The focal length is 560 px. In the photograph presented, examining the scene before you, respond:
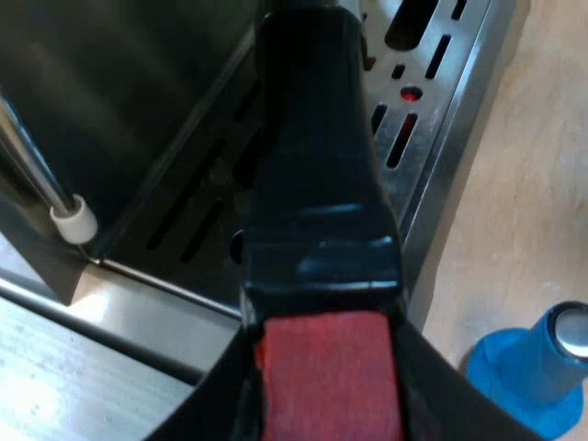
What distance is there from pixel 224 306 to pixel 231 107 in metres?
0.107

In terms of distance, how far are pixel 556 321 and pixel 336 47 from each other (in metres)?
0.136

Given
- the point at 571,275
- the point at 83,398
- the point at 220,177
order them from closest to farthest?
1. the point at 83,398
2. the point at 220,177
3. the point at 571,275

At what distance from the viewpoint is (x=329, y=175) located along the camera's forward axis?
0.097 meters

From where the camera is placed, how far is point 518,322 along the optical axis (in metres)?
0.272

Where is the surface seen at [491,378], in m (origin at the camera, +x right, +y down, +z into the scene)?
(0.082, 0.062, 0.243)

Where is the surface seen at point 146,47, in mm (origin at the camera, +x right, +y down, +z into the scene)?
(-60, -73, 218)

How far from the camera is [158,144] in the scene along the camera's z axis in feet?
0.813

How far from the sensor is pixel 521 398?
0.769 feet

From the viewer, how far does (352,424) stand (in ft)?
0.261

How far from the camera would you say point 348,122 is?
105 millimetres

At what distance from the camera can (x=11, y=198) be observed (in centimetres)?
17.9

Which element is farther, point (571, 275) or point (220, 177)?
point (571, 275)

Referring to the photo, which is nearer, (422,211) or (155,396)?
(155,396)

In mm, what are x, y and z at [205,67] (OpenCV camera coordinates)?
(-46, -80, 266)

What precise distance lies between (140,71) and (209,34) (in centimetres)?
5.5

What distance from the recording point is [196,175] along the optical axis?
25.0 cm

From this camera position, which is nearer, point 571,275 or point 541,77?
point 571,275

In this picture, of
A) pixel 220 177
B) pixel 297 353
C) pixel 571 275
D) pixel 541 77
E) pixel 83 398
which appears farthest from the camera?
pixel 541 77

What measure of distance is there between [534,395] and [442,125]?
0.416 ft

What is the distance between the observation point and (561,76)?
1.192 ft

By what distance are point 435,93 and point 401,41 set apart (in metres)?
0.046
